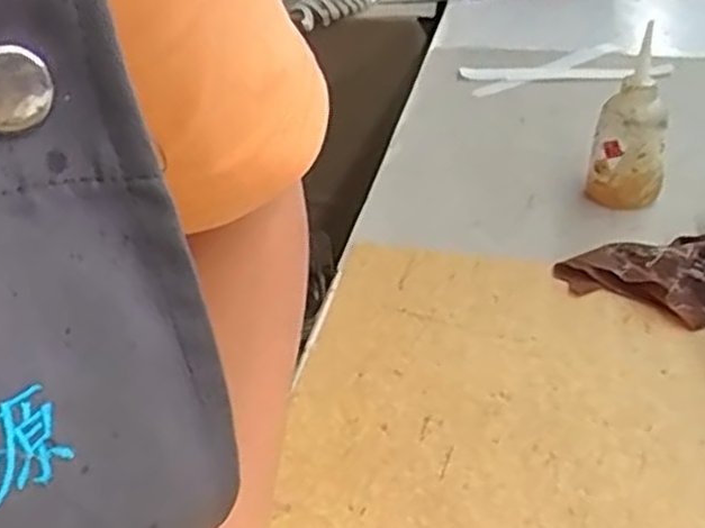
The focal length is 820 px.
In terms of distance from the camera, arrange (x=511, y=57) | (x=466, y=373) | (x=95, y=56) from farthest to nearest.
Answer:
1. (x=511, y=57)
2. (x=466, y=373)
3. (x=95, y=56)

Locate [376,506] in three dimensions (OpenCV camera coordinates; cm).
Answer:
(1.4, 14.3, 48.6)

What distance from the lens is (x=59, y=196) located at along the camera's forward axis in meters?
0.151

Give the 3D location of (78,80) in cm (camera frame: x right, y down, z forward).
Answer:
(-4.9, -3.3, 14.7)

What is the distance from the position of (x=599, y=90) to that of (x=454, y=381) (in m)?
0.481

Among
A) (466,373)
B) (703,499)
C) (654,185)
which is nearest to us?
(703,499)

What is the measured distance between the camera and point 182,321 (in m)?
0.165

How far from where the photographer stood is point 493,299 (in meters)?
0.646

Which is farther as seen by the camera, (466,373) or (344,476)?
(466,373)

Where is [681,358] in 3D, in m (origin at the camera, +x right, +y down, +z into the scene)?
(0.228, 0.066, 0.571)

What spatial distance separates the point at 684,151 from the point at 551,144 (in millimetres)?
151

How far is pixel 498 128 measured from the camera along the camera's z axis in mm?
954

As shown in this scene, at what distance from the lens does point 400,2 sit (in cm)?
138.3

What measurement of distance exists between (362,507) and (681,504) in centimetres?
18.2

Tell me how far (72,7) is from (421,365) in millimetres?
464

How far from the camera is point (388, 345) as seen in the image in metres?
0.603

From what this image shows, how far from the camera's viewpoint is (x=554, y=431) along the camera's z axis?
0.525 m

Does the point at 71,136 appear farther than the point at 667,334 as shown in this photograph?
No

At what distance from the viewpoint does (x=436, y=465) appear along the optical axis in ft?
1.664

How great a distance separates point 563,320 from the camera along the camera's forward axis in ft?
2.040

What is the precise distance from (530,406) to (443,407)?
57mm

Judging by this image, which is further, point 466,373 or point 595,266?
point 595,266

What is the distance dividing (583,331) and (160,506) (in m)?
0.492
